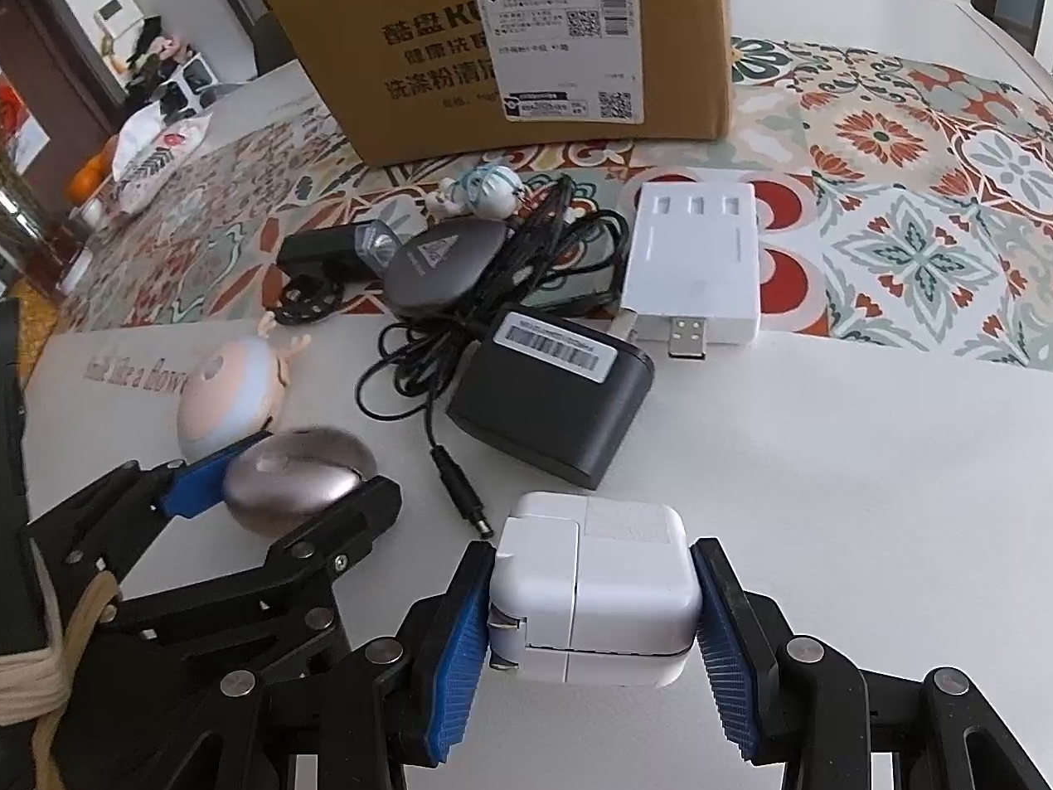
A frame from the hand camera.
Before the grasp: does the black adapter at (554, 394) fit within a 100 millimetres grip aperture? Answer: Yes.
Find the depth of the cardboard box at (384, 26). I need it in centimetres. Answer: 18.5 centimetres.
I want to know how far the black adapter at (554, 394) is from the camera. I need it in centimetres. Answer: 14.9 centimetres.
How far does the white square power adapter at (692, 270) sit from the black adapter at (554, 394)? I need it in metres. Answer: 0.071 metres.
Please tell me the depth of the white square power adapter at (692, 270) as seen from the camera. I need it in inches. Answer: 6.9 inches.
